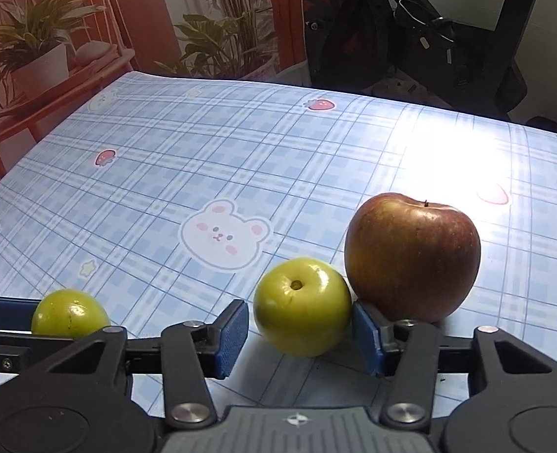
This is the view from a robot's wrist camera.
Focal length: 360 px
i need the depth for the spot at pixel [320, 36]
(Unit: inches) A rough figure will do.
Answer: 41 inches
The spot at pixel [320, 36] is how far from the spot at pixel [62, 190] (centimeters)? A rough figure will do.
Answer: 98 centimeters
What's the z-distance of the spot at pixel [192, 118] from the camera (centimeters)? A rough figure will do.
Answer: 37 centimeters
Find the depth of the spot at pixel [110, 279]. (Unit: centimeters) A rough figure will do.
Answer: 24 centimeters
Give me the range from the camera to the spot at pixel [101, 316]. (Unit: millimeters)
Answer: 167 millimeters
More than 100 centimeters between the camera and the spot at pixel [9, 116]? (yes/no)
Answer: no
